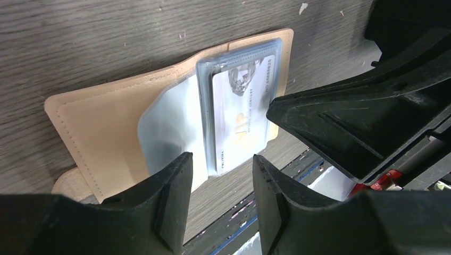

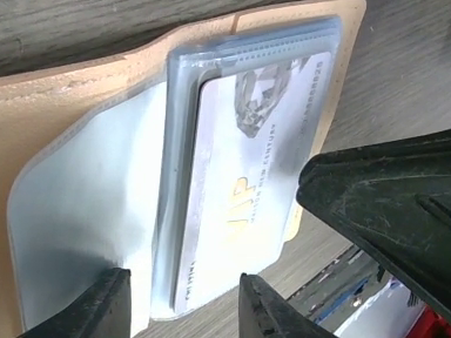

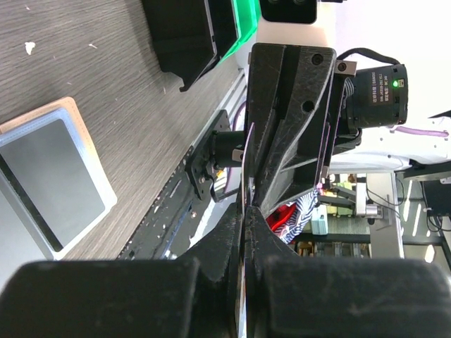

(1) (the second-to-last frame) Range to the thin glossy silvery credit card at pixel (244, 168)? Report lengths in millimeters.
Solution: around 158 millimeters
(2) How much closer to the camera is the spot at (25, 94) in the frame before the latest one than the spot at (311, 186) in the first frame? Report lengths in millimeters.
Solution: 319 millimeters
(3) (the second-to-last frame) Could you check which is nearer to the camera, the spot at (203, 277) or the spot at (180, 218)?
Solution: the spot at (180, 218)
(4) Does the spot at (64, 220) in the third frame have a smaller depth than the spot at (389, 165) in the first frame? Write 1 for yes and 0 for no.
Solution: 0
